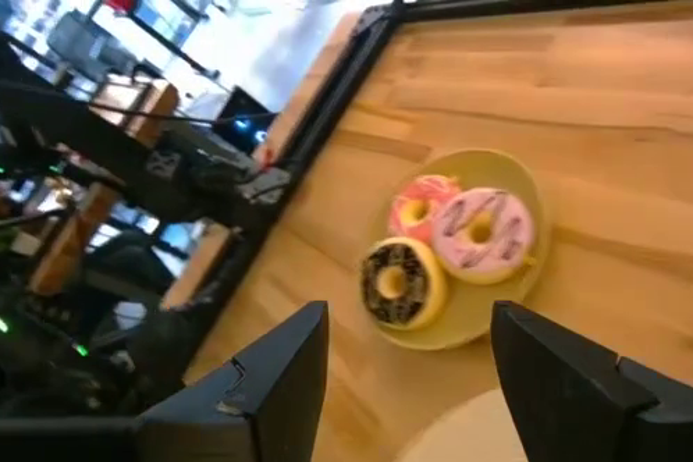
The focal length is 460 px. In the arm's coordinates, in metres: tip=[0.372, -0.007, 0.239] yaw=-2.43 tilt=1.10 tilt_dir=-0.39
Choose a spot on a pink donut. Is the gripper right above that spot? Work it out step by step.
Pink donut: pixel (482, 235)
Spot straight below the gripper: (672, 447)
Offset right in the picture ≈ -0.084 m
Offset up in the picture ≈ 0.168 m
Picture right, in the arm's axes = (cos(yaw), sin(yaw)) = (cos(-2.43), sin(-2.43)) = (-0.757, -0.653)
Picture up, in the arm's axes = (-sin(yaw), cos(yaw)) = (0.653, -0.757)
Move = offset right · picture right + offset up · picture up = -0.084 · (-0.757, -0.653) + 0.168 · (0.653, -0.757) = (0.173, -0.072) m
Target = tip + move = (0.372, -0.007) + (0.173, -0.072) = (0.545, -0.079) m
Length of the move = √(0.173² + (-0.072)²) = 0.187 m
Lined up (within 0.02 m)? 0.187 ≥ 0.02, so no
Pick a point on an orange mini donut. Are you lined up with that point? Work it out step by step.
Orange mini donut: pixel (416, 203)
Spot straight below the gripper: (672, 447)
Offset right in the picture ≈ -0.148 m
Offset up in the picture ≈ 0.233 m
Picture right, in the arm's axes = (cos(yaw), sin(yaw)) = (cos(-2.43), sin(-2.43)) = (-0.757, -0.653)
Picture up, in the arm's axes = (-sin(yaw), cos(yaw)) = (0.653, -0.757)
Move = offset right · picture right + offset up · picture up = -0.148 · (-0.757, -0.653) + 0.233 · (0.653, -0.757) = (0.264, -0.080) m
Target = tip + move = (0.372, -0.007) + (0.264, -0.080) = (0.636, -0.087) m
Length of the move = √(0.264² + (-0.080)²) = 0.276 m
Lined up (within 0.02 m)? 0.276 ≥ 0.02, so no
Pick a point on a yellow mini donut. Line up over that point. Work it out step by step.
Yellow mini donut: pixel (401, 273)
Spot straight below the gripper: (672, 447)
Offset right in the picture ≈ -0.157 m
Offset up in the picture ≈ 0.153 m
Picture right, in the arm's axes = (cos(yaw), sin(yaw)) = (cos(-2.43), sin(-2.43)) = (-0.757, -0.653)
Picture up, in the arm's axes = (-sin(yaw), cos(yaw)) = (0.653, -0.757)
Move = offset right · picture right + offset up · picture up = -0.157 · (-0.757, -0.653) + 0.153 · (0.653, -0.757) = (0.219, -0.013) m
Target = tip + move = (0.372, -0.007) + (0.219, -0.013) = (0.591, -0.020) m
Length of the move = √(0.219² + (-0.013)²) = 0.219 m
Lined up before moving (within 0.02 m)? 0.219 ≥ 0.02, so no
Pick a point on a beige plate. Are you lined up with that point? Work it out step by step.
Beige plate: pixel (482, 167)
Spot straight below the gripper: (672, 447)
Offset right in the picture ≈ -0.078 m
Offset up in the picture ≈ 0.247 m
Picture right, in the arm's axes = (cos(yaw), sin(yaw)) = (cos(-2.43), sin(-2.43)) = (-0.757, -0.653)
Picture up, in the arm's axes = (-sin(yaw), cos(yaw)) = (0.653, -0.757)
Move = offset right · picture right + offset up · picture up = -0.078 · (-0.757, -0.653) + 0.247 · (0.653, -0.757) = (0.220, -0.136) m
Target = tip + move = (0.372, -0.007) + (0.220, -0.136) = (0.592, -0.143) m
Length of the move = √(0.220² + (-0.136)²) = 0.259 m
Lined up (within 0.02 m)? 0.259 ≥ 0.02, so no
